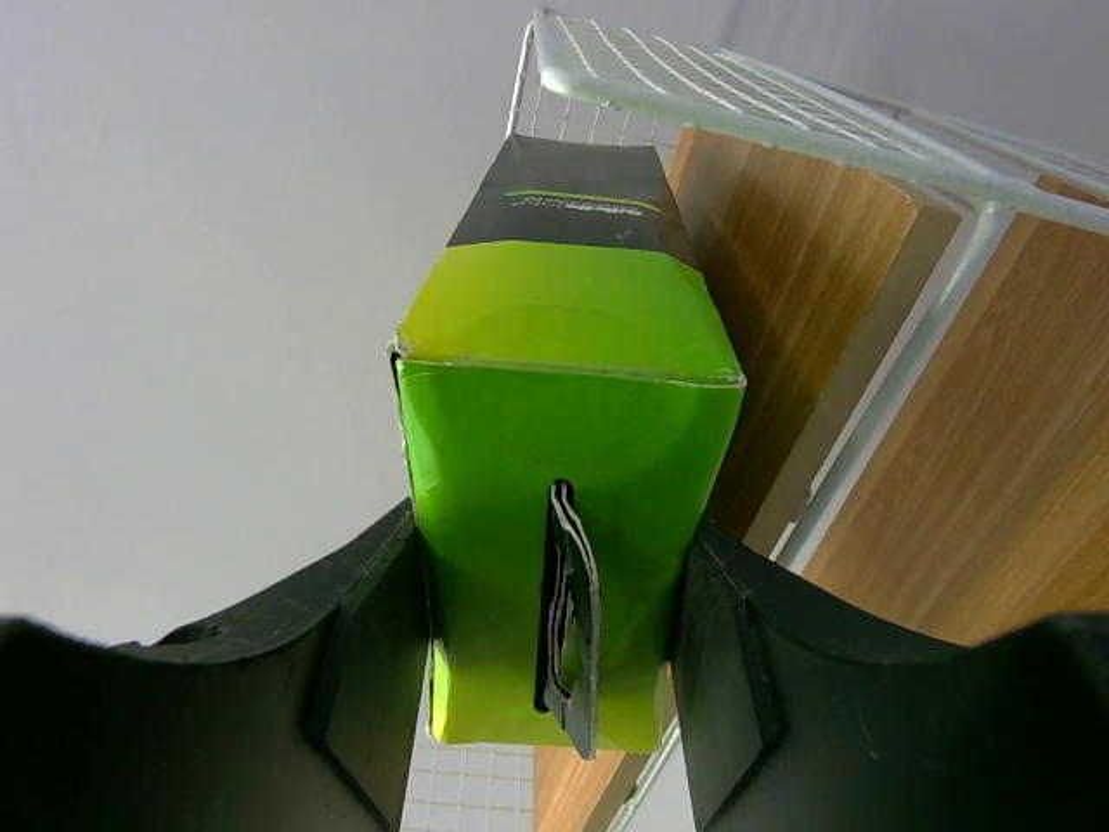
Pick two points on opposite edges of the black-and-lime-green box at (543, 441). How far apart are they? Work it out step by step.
True size ≈ 4.9 cm
Edges: (405, 434), (723, 452)
Apparent size = sqrt((723 - 405)^2 + (452 - 434)^2) = 319 px
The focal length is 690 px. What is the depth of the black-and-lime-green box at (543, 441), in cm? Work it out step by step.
Depth = focal length * true size / apparent size = 690 * 4.9 / 319 = 10.6 cm
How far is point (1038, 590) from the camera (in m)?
0.261
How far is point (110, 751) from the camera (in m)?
0.047
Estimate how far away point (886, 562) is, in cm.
35.2
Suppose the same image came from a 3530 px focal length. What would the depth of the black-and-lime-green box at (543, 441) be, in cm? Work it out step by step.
Depth = focal length * true size / apparent size = 3530 * 4.9 / 319 = 54.2 cm
